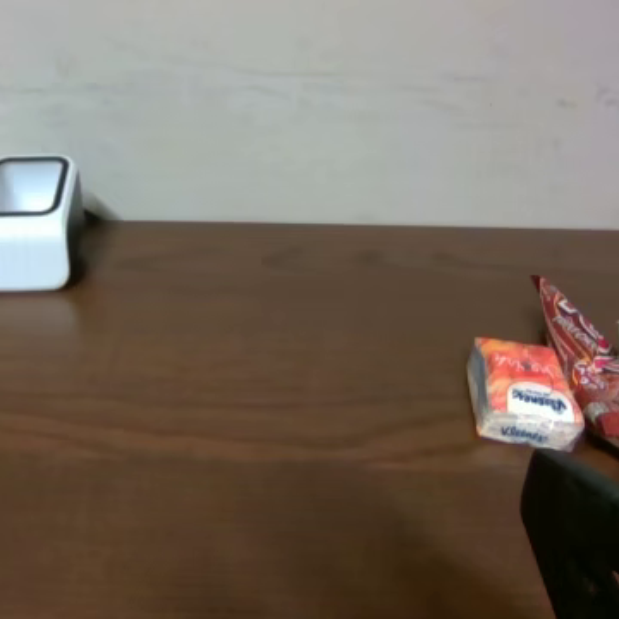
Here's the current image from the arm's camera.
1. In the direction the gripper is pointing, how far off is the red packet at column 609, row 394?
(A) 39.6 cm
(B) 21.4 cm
(B) 21.4 cm
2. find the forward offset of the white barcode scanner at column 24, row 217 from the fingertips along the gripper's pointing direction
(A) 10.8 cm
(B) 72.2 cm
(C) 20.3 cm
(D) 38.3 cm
(D) 38.3 cm
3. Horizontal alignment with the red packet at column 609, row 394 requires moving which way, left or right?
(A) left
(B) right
(B) right
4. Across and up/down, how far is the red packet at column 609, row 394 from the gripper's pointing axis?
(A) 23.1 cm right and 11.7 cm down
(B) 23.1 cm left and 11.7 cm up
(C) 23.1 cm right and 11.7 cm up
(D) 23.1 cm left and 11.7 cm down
(A) 23.1 cm right and 11.7 cm down
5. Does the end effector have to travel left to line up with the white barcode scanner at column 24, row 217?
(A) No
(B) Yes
(B) Yes
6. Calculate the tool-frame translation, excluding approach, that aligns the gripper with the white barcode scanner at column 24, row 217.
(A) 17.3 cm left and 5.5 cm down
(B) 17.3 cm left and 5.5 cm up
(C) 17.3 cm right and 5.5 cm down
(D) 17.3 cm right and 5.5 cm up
(A) 17.3 cm left and 5.5 cm down
